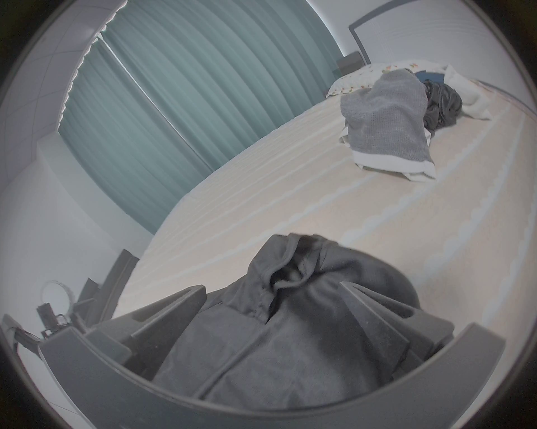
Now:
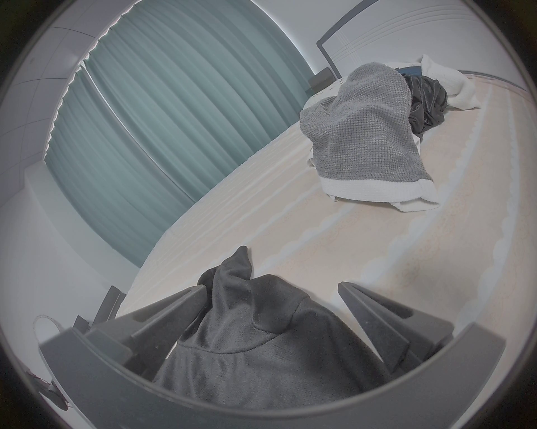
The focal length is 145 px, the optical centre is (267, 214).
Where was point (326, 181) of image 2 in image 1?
[357, 154]
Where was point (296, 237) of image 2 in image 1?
[333, 191]
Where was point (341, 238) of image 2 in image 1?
[367, 193]
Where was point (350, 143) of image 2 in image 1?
[379, 128]
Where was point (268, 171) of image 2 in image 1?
[299, 144]
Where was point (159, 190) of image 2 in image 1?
[177, 157]
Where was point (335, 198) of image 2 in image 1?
[363, 167]
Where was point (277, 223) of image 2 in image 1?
[314, 182]
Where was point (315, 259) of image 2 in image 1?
[349, 205]
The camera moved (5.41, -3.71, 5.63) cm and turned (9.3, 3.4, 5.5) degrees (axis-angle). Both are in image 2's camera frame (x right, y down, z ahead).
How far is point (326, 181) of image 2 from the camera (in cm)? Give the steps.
Same point in image 1: (357, 154)
Lens distortion: too large to triangulate
Estimated depth ≈ 17.8 cm
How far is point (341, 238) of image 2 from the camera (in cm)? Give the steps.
Same point in image 1: (367, 193)
Lens distortion: too large to triangulate
Estimated depth ≈ 13.3 cm
